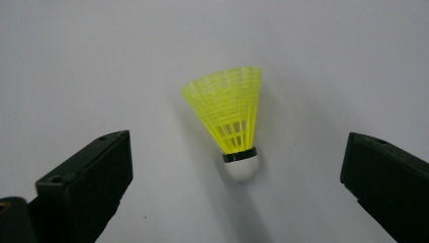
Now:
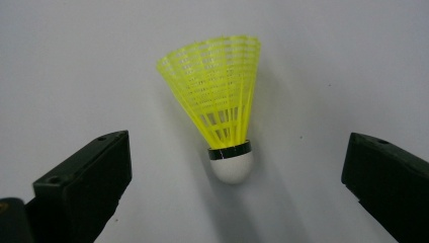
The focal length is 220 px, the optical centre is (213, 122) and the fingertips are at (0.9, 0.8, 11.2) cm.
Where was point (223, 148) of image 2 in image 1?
[235, 153]
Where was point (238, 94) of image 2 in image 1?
[247, 110]
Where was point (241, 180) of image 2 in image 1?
[249, 179]
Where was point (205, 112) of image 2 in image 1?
[222, 124]
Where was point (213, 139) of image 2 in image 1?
[228, 145]
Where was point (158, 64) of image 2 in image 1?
[185, 88]
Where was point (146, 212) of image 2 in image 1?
[170, 209]
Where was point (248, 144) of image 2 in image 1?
[254, 149]
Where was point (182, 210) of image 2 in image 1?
[200, 206]
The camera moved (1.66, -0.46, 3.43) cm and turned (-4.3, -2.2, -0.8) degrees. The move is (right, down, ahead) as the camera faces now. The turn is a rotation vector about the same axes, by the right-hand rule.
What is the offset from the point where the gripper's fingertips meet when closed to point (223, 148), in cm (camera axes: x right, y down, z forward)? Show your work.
Match in image 1: (235, 153)
Lens distortion: small
Corrected for the turn = (235, 153) rotated by (4.3, 2.2, 0.8) degrees = (243, 137)
Shift in x = 243 - 223 = 20 px
Pixels from centre = 243 - 213 = 30 px
Depth = (focal length × move right - pixels from centre × move ahead) / shift = (220 × 1.66 - 30 × 3.43) / 20 = (365.2 - 102.9) / 20 = 262.3 / 20 = 13.1 cm
Right of the camera = (x - centre x) × depth / focal length = (223 - 213) × 13.1 / 220 = 0.6 cm
Down from the camera = (y - centre y) × depth / focal length = (148 - 122) × 13.1 / 220 = 1.5 cm
From the fingertips = (right, down, depth) - fingertips = (0.6, 1.5, 13.1) - (0.9, 0.8, 11.2) = (-0.3, 0.7, 1.9) cm
Would the fingertips close on that exact spot? no
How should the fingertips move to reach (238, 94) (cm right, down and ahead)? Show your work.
Match in image 1: (247, 110)
Lens distortion: small
Corrected for the turn = (247, 110) rotated by (4.3, 2.2, 0.8) degrees = (256, 94)
Shift in x = 256 - 238 = 18 px
Pixels from centre = 256 - 213 = 43 px
Depth = (focal length × move right - pixels from centre × move ahead) / shift = (220 × 1.66 - 43 × 3.43) / 18 = (365.2 - 147.49) / 18 = 217.71 / 18 = 12.1 cm
Right of the camera = (x - centre x) × depth / focal length = (238 - 213) × 12.1 / 220 = 1.4 cm
Down from the camera = (y - centre y) × depth / focal length = (94 - 122) × 12.1 / 220 = -1.5 cm
From the fingertips = (right, down, depth) - fingertips = (1.4, -1.5, 12.1) - (0.9, 0.8, 11.2) = (0.5, -2.3, 0.9) cm
Would the fingertips close on that exact spot? no
